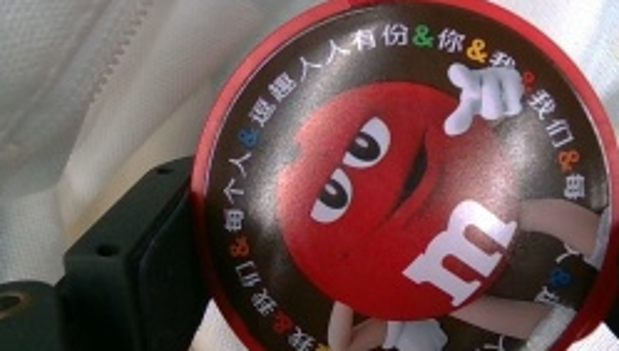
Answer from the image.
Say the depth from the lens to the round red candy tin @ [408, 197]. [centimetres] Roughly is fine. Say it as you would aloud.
Seven centimetres

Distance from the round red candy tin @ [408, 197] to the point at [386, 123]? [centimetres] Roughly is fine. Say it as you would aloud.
One centimetre

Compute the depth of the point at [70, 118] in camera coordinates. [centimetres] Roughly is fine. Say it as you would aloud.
Nine centimetres

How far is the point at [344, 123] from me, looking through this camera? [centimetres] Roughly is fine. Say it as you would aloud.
Seven centimetres

